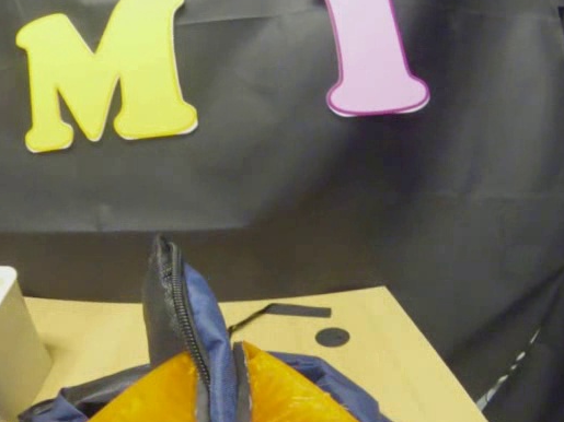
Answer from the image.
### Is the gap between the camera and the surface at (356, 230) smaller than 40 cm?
No.

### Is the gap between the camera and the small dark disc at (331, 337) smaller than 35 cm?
No.

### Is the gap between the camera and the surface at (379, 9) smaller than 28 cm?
No.

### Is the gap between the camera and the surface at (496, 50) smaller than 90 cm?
Yes.

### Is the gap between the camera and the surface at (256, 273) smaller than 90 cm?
Yes.

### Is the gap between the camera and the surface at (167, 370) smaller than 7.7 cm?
No.

